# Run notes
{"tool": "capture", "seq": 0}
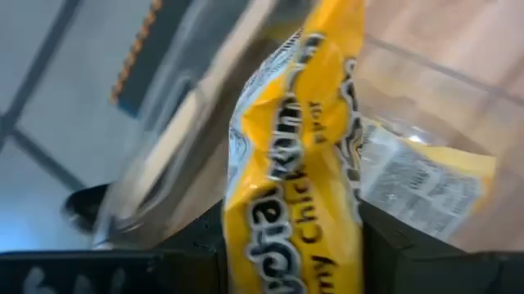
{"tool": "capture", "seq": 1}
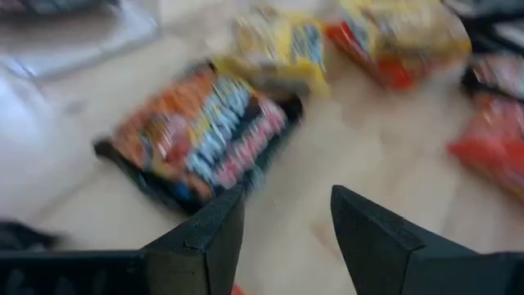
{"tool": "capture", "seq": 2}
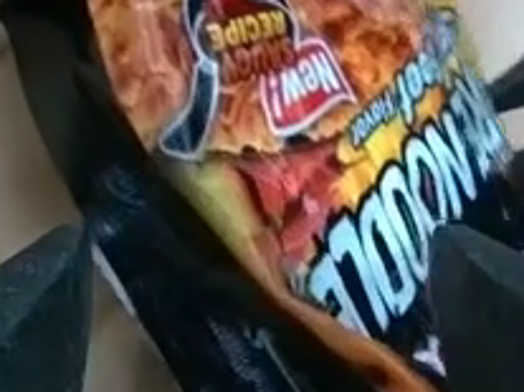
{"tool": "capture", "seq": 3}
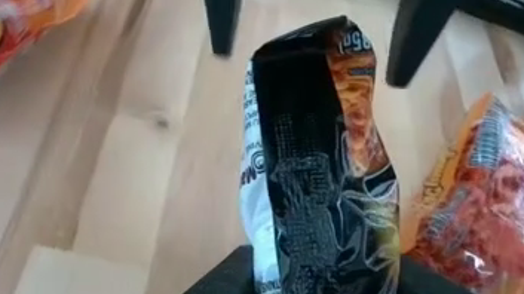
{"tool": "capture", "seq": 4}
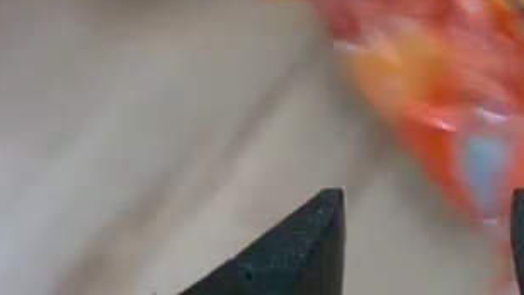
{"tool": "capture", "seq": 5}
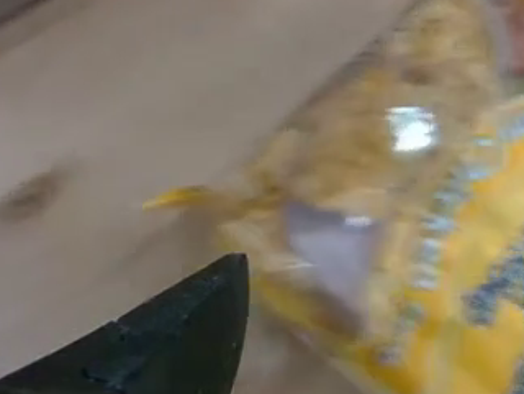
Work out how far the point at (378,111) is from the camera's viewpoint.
about 132 millimetres
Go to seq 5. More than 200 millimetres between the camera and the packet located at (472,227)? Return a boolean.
false
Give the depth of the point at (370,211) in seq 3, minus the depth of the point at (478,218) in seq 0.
-88 millimetres
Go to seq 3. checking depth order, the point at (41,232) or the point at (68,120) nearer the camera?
the point at (41,232)
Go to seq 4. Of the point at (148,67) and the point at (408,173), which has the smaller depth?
the point at (408,173)
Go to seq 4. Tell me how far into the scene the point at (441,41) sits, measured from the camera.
about 157 millimetres
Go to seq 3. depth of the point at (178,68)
about 259 millimetres
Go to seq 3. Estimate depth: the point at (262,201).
about 93 millimetres
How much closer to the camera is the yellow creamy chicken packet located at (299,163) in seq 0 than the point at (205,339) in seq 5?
25 millimetres
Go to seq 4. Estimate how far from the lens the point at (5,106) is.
about 222 millimetres
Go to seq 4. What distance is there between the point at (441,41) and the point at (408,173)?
about 47 millimetres
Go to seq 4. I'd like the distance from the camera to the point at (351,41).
about 166 millimetres
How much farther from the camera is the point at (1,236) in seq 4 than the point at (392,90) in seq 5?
73 millimetres
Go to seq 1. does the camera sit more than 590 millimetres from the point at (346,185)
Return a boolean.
false
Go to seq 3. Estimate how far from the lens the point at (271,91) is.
about 103 millimetres
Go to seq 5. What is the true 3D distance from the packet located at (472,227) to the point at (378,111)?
about 38 millimetres
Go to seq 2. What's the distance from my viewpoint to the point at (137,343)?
about 134 millimetres
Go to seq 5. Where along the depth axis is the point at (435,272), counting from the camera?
about 122 millimetres
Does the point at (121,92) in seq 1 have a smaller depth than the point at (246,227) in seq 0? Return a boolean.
false
